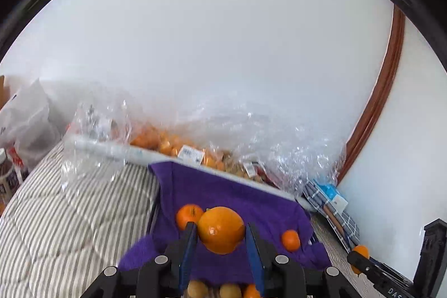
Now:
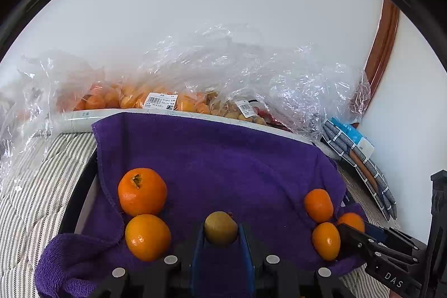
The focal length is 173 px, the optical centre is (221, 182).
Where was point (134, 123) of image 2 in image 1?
[178, 170]
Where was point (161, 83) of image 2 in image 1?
[192, 138]
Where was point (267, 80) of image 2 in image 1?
[268, 147]
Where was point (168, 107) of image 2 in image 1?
[196, 160]
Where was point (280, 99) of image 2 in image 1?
[275, 163]
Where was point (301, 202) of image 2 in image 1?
[279, 237]
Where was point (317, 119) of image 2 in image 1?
[300, 181]
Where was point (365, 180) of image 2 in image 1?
[334, 227]
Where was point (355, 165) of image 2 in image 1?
[326, 216]
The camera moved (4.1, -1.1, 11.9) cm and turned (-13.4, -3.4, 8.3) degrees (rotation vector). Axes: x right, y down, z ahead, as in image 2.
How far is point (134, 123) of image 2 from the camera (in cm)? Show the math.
In image 1: (178, 170)
Lens distortion: too large to triangulate
Estimated depth ≈ 18.9 cm
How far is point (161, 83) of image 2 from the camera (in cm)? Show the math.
In image 1: (192, 138)
Lens distortion: too large to triangulate
Estimated depth ≈ 26.9 cm
